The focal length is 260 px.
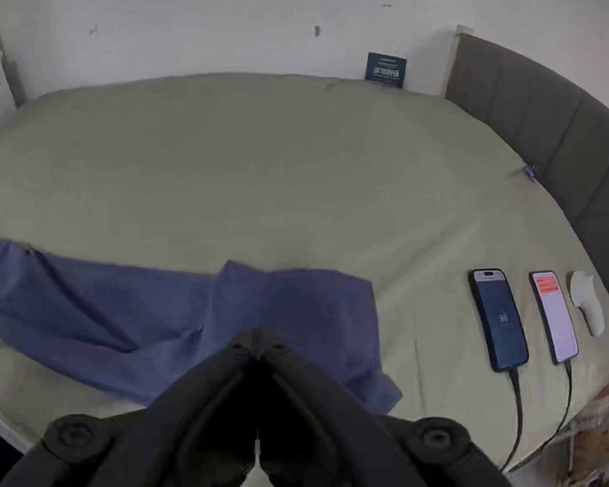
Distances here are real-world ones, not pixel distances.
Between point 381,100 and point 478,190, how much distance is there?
47.1cm

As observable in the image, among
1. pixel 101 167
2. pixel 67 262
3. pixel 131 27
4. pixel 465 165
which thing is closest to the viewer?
pixel 67 262

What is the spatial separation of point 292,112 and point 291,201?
1.113 ft

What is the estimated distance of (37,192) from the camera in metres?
0.309

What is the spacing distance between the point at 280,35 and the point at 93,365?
3.643 ft

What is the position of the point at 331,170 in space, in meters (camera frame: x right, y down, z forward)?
(0.048, -0.123, 0.437)

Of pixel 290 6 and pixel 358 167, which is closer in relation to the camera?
pixel 358 167

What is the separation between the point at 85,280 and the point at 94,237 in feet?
0.256

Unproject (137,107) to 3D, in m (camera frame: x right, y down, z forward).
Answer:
(-0.468, -0.384, 0.573)

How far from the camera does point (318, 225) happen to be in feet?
1.164

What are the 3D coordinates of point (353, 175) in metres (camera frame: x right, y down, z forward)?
(0.086, -0.115, 0.438)

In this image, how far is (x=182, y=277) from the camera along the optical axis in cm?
26.7

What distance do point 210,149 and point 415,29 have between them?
1008mm

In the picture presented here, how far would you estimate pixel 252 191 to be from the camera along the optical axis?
381 mm

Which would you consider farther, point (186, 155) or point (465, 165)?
point (465, 165)

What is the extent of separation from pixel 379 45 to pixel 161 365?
119.8 cm

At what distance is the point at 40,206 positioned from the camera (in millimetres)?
292

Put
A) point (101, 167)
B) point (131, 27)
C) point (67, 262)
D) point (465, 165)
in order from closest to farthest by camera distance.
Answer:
point (67, 262) → point (101, 167) → point (465, 165) → point (131, 27)

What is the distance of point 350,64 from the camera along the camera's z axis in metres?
0.906

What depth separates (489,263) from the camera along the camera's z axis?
0.350 m

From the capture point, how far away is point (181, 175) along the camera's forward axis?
38.7cm

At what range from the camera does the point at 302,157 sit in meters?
0.456

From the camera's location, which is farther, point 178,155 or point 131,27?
point 131,27
